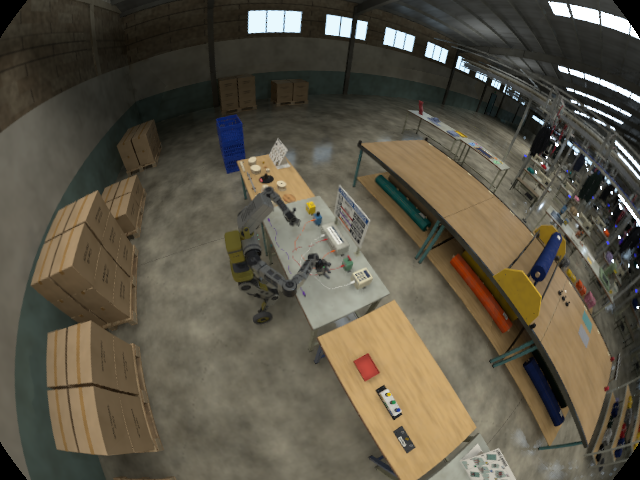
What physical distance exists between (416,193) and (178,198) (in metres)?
3.78

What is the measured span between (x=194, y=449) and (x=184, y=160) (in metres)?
5.18

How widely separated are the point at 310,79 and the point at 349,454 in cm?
1069.7

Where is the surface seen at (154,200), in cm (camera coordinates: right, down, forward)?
(-304.1, -72.6, 338.3)

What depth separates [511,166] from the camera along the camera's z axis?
636.1cm

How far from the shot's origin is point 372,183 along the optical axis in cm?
377.7

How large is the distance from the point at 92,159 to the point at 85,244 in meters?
3.09

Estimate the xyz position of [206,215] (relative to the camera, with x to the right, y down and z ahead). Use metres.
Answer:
(-1.761, -0.380, 3.227)

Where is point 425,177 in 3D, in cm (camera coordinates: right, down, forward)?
(147.8, -87.6, 288.2)

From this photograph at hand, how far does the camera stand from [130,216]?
2614 mm

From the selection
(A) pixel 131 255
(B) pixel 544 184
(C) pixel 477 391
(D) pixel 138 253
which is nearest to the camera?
(C) pixel 477 391

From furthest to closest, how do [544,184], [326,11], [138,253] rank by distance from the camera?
1. [326,11]
2. [544,184]
3. [138,253]

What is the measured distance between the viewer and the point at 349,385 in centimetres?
121.6

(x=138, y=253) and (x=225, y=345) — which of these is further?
(x=138, y=253)

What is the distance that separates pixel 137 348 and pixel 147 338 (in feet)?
0.60

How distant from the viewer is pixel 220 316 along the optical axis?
225.4 cm

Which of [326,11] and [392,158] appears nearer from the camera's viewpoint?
[392,158]

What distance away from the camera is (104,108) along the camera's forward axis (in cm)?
301.2

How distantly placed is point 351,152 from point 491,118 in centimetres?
1801.8

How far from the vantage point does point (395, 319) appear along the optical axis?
1.54m

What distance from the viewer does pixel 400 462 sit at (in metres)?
0.86

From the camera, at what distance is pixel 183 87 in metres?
5.79

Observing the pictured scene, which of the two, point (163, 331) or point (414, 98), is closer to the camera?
point (163, 331)
